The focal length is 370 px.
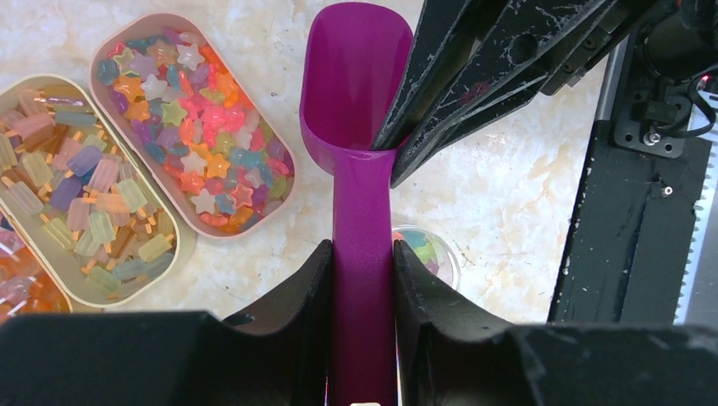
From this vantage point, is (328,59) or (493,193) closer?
(328,59)

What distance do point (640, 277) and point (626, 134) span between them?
0.139 m

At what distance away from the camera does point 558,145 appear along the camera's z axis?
35.1 centimetres

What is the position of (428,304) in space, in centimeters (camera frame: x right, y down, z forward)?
(1.5, 2.4, 8.6)

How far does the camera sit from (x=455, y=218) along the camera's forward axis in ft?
1.135

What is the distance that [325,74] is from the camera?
0.187 metres

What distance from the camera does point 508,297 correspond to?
1.145 feet

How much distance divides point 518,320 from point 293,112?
291 mm

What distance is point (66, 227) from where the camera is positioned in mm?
299

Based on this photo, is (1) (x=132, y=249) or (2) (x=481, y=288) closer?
(1) (x=132, y=249)

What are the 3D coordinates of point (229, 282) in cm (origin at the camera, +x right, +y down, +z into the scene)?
(-12.4, 7.2, 33.4)

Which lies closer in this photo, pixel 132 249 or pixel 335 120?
pixel 335 120

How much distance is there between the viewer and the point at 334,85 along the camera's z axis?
18.9 centimetres

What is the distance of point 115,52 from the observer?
0.960ft

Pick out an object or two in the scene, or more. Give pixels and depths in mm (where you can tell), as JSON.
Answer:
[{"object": "small clear cup", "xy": [428, 254]}, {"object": "empty purple scoop", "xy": [356, 75], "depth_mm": 189}]

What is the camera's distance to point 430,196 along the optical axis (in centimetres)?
34.4

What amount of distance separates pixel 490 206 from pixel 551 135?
0.300ft
